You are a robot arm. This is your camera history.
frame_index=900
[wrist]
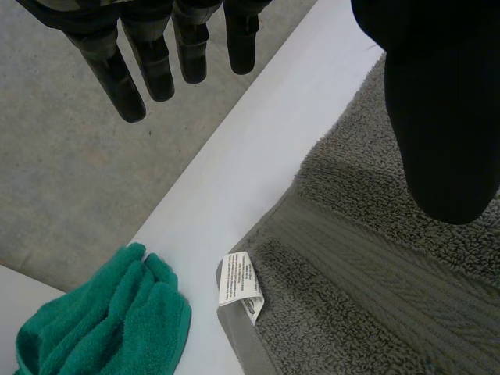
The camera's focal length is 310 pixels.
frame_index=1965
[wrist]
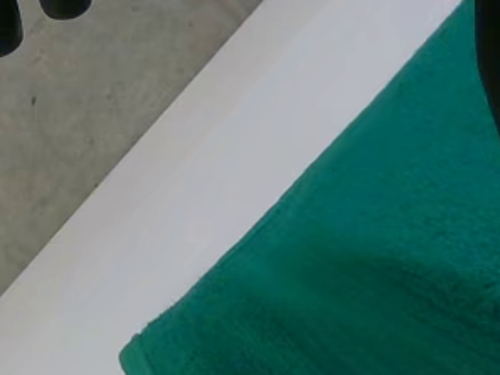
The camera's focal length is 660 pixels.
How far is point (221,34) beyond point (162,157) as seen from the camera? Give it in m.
Around 0.135 metres
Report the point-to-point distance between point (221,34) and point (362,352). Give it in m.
Around 0.529 metres
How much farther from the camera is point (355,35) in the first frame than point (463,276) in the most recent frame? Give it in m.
0.166 metres
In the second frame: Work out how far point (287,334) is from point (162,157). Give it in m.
Around 0.341 metres
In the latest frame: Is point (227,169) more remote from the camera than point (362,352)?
Yes
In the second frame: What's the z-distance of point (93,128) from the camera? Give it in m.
Around 0.640 metres
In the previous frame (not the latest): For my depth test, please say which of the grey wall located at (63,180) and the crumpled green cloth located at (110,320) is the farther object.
The grey wall
